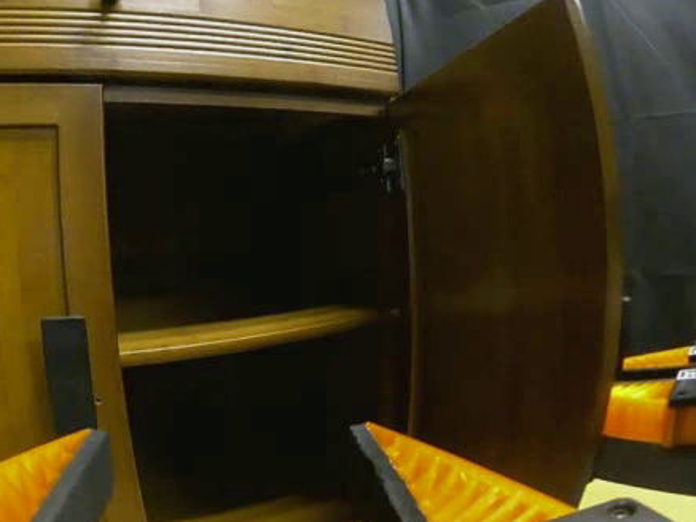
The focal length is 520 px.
Is the surface at (58, 131) nearer the camera than the surface at (617, 101), or is it the reverse?
Answer: The surface at (58, 131).
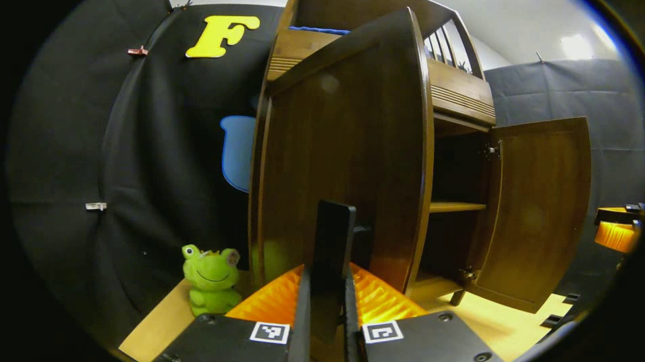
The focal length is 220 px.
Is the dark upright handle near (331, 247) nearer the camera than the surface at (268, 308), or is it the reverse?
Answer: The surface at (268, 308).
